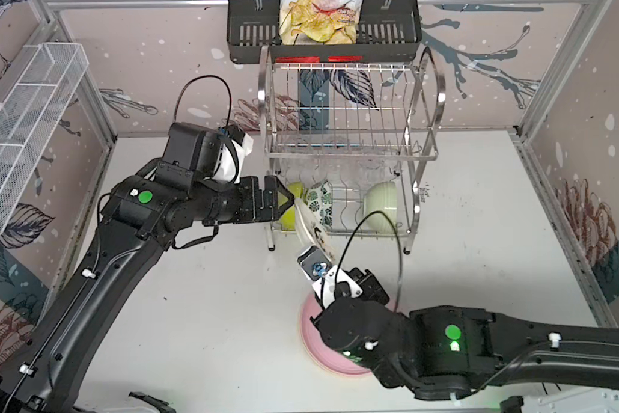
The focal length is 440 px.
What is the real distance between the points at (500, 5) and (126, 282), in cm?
97.7
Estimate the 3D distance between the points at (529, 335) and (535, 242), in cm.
66.0
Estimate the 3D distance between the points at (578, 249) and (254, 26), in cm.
92.6
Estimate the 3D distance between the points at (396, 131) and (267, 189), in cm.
53.4
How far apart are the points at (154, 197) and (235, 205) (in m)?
0.153
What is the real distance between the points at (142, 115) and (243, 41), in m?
0.440
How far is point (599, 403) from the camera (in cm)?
52.4
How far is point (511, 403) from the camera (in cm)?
66.6
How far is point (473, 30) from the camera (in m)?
1.049
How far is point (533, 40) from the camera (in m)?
1.066
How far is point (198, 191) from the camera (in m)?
0.570
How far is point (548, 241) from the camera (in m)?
1.021
